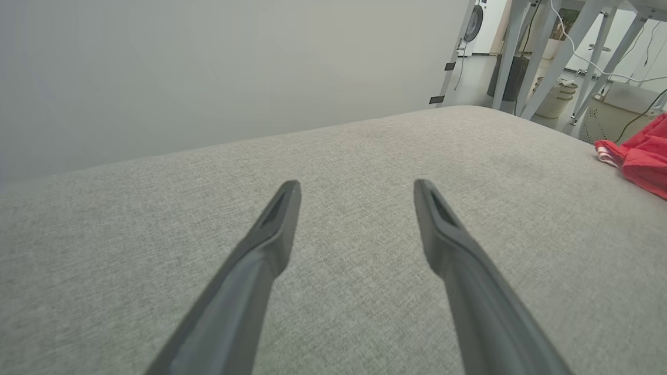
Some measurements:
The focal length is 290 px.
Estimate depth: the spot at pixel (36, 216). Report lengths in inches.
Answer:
~6.4 inches
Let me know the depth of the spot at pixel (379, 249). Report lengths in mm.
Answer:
~166 millimeters
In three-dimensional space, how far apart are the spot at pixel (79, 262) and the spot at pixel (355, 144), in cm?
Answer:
~22.6 centimeters
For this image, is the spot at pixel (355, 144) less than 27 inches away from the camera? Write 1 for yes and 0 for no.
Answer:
1
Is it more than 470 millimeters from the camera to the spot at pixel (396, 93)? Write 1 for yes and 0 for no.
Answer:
1
